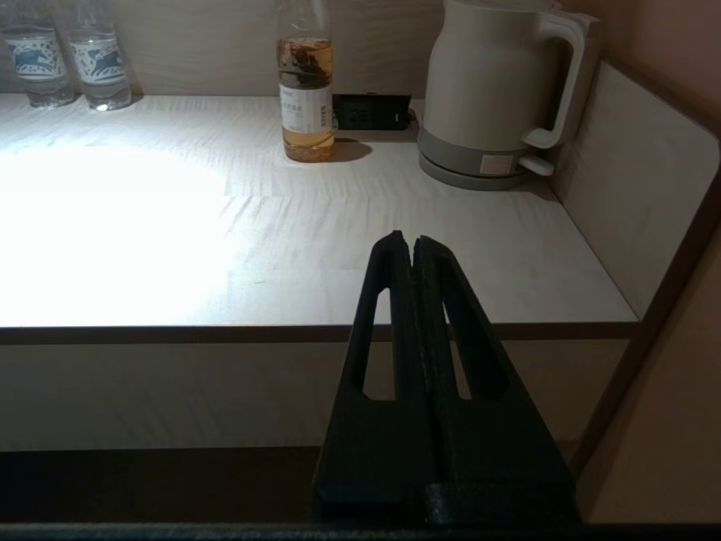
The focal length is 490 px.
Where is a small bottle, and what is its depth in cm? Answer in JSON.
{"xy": [95, 53], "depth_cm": 66.5}
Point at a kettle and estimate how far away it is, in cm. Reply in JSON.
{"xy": [493, 68], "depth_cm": 48.0}
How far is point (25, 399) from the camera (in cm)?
40.6
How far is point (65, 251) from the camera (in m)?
0.44
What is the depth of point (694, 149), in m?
0.34
